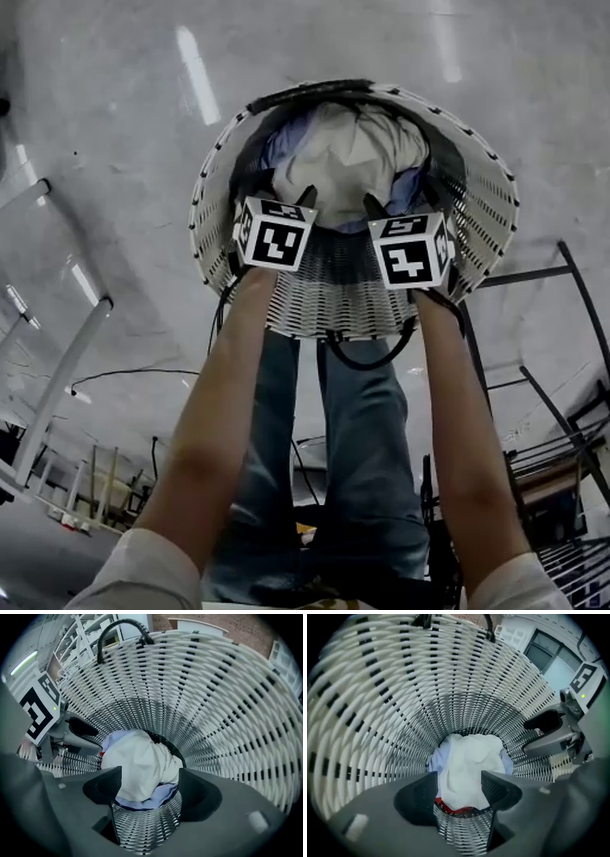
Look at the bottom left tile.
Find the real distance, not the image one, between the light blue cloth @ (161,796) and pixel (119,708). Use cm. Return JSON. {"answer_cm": 31.7}
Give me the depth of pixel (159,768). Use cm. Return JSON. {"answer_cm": 21.8}
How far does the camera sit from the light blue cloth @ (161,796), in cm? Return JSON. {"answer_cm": 18.4}
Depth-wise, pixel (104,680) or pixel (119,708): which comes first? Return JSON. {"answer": "pixel (104,680)"}
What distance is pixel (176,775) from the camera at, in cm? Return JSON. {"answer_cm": 21.2}
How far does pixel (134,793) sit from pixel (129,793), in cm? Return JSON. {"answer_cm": 1.8}
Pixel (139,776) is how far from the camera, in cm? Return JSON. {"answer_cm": 21.1}
